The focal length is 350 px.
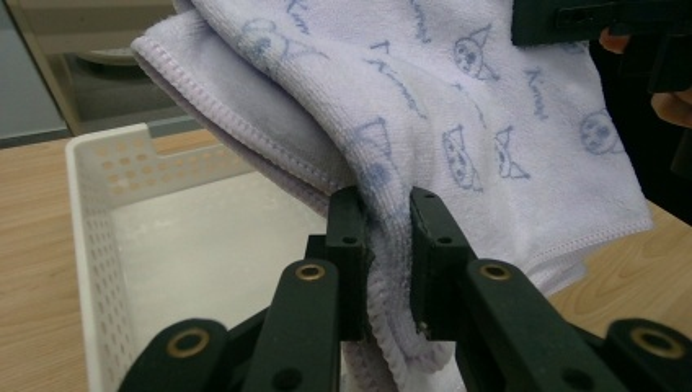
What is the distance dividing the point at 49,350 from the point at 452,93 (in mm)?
323

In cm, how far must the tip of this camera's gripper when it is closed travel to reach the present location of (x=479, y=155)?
6.0

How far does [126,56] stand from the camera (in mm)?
1559

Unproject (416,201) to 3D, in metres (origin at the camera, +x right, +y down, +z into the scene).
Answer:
(0.020, 0.002, 0.095)

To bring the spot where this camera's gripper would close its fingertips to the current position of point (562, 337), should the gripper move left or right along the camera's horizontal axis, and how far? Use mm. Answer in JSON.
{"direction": "right", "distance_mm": 23}

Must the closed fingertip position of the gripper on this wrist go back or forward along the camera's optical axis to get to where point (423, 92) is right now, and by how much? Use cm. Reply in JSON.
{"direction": "forward", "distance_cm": 2.1}

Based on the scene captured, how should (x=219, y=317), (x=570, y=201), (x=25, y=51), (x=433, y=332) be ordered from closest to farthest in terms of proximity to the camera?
1. (x=433, y=332)
2. (x=570, y=201)
3. (x=219, y=317)
4. (x=25, y=51)

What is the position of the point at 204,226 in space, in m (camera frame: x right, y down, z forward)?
(-0.141, 0.031, 0.356)

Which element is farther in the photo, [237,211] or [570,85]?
[237,211]

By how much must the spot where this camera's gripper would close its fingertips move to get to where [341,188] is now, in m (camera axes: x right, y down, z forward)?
(-0.012, -0.009, 0.002)

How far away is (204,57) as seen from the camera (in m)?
0.11

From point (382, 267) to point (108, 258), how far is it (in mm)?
273

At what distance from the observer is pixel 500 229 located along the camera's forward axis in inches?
5.76

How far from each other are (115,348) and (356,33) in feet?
0.75

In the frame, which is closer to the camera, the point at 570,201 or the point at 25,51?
the point at 570,201

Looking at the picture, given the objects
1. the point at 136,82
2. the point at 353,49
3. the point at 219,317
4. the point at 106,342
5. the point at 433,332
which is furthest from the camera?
the point at 136,82

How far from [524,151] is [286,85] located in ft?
0.40

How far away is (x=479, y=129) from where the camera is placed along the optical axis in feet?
0.50

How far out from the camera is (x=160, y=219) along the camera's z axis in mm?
354

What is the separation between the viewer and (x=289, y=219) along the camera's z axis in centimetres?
37.7

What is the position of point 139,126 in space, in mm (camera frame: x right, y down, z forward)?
(-192, -64, 330)

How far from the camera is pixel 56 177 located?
0.38 metres

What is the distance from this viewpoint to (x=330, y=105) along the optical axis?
0.310 ft

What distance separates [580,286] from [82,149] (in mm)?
495

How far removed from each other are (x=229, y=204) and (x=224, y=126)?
0.950ft

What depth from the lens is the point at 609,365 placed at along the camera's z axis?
0.06 meters

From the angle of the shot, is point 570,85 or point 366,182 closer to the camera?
point 366,182
